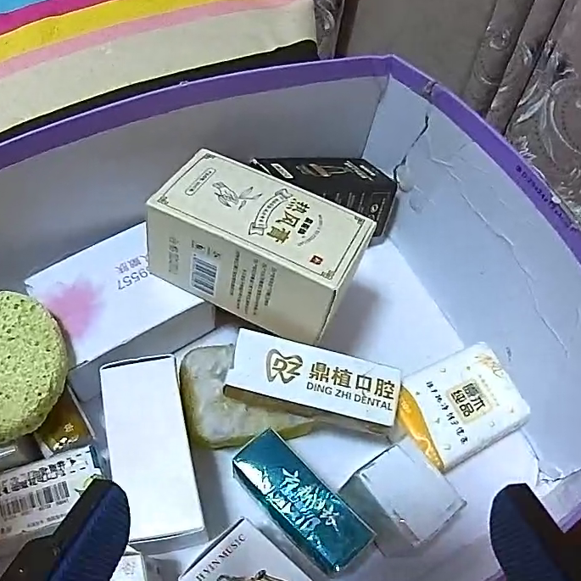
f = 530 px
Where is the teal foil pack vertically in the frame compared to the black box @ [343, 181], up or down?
down
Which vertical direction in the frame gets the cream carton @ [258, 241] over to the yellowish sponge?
down
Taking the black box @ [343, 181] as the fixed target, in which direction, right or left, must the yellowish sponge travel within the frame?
right
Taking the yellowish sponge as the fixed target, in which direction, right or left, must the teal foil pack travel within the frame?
left
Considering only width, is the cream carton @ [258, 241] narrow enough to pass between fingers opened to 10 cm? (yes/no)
yes
